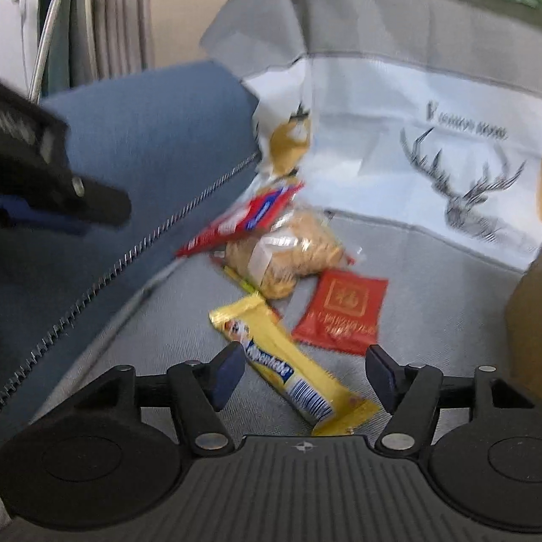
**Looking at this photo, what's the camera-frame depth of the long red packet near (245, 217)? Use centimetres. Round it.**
23 centimetres or so.

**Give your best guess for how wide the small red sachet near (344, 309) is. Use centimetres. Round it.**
Approximately 5 centimetres.

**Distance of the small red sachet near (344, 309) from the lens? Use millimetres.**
The small red sachet near (344, 309) sits about 216 millimetres away.

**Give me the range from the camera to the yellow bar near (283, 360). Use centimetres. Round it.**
It's roughly 17 centimetres from the lens.

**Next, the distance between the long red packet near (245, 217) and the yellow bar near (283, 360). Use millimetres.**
It comes to 113 millimetres.

